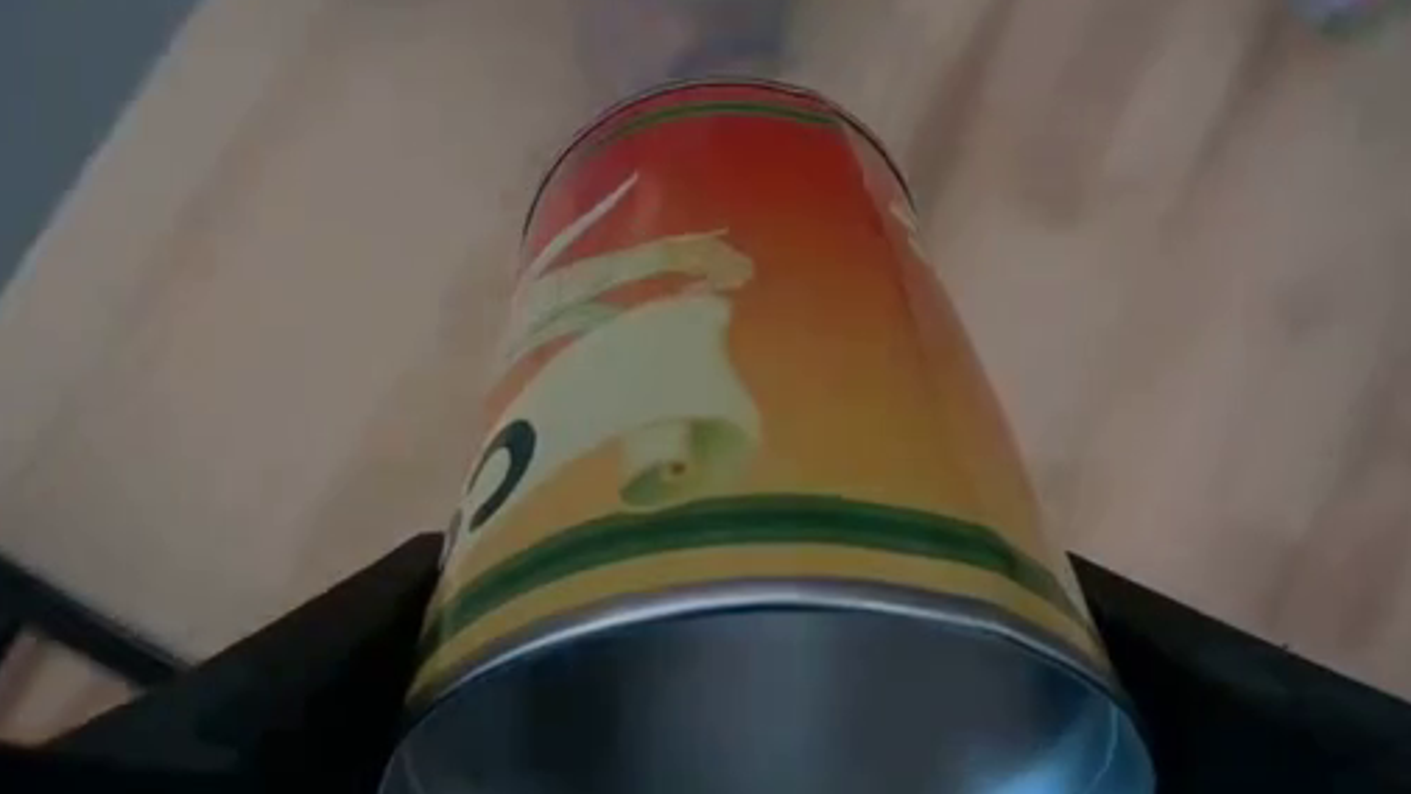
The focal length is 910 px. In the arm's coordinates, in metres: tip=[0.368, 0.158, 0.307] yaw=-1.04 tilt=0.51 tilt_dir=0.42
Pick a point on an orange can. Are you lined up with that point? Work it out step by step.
Orange can: at (769, 708)
Going straight down, the gripper lands at: (752, 591)
Offset right in the picture ≈ 0.002 m
Offset up in the picture ≈ -0.014 m
Picture right, in the arm's axes = (cos(yaw), sin(yaw)) = (cos(-1.04), sin(-1.04)) = (0.506, -0.862)
Picture up, in the arm's axes = (-sin(yaw), cos(yaw)) = (0.862, 0.506)
Move = offset right × picture right + offset up × picture up = 0.002 × (0.506, -0.862) + (-0.014) × (0.862, 0.506) = (-0.011, -0.009) m
New position = tip + move = (0.368, 0.158) + (-0.011, -0.009) = (0.357, 0.149) m
Length of the move = √((-0.011)² + (-0.009)²) = 0.014 m
Lined up (within 0.02 m)? 0.014 < 0.02, so yes
